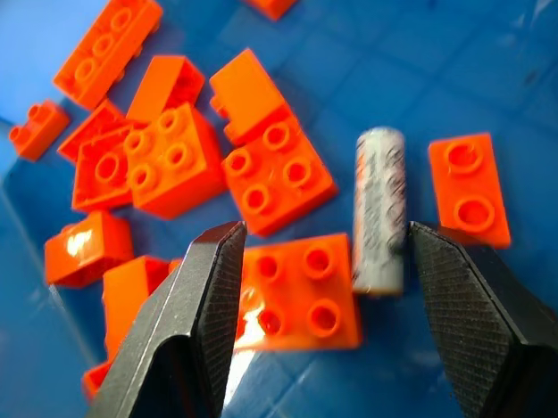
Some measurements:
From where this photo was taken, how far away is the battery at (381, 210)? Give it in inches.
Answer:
3.9 in
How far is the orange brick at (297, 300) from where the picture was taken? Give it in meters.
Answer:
0.099 m
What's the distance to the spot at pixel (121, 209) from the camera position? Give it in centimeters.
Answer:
15.0 cm
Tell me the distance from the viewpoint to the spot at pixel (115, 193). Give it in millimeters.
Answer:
141 mm
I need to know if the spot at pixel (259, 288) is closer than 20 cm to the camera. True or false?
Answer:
true
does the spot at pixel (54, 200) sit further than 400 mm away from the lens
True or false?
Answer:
false
